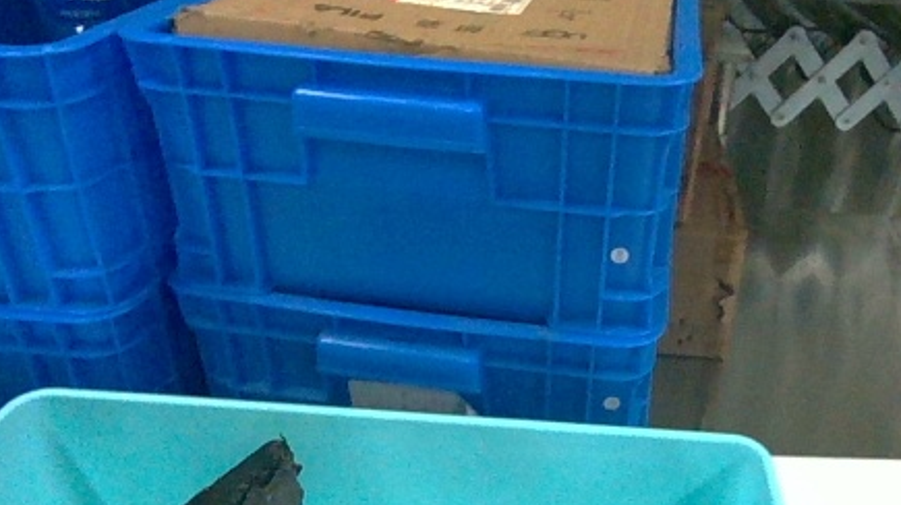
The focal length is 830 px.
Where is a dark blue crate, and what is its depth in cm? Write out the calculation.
Location: (297, 350)
Endpoints: (195, 336), (649, 394)
Span in pixels = sqrt((649 - 195)^2 + (394 - 336)^2) = 458 px
Actual span ≈ 30.0 cm
Distance = focal length * actual span / span in pixels = 830 * 30.0 / 458 = 54.4 cm
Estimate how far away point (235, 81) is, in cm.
45.0
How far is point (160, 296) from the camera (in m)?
0.533
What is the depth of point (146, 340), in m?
0.528
